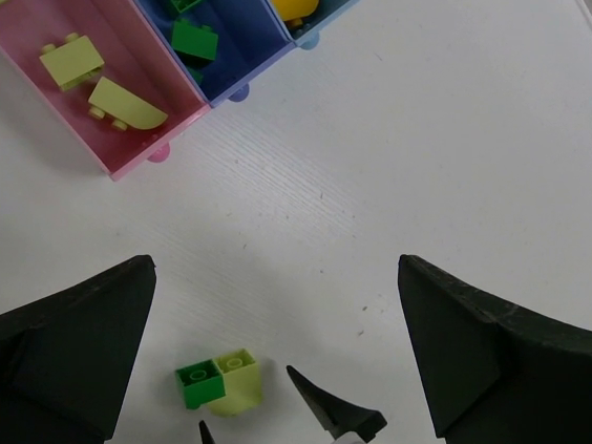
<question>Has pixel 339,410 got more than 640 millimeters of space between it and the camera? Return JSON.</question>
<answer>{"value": false}</answer>
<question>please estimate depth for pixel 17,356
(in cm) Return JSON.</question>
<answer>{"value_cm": 7.6}</answer>
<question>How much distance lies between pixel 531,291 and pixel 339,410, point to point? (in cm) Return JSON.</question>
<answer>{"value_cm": 39.8}</answer>
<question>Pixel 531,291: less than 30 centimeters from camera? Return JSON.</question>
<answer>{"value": false}</answer>
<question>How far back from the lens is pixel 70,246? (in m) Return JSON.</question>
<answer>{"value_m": 0.292}</answer>
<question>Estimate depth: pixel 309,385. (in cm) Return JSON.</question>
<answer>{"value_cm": 33.7}</answer>
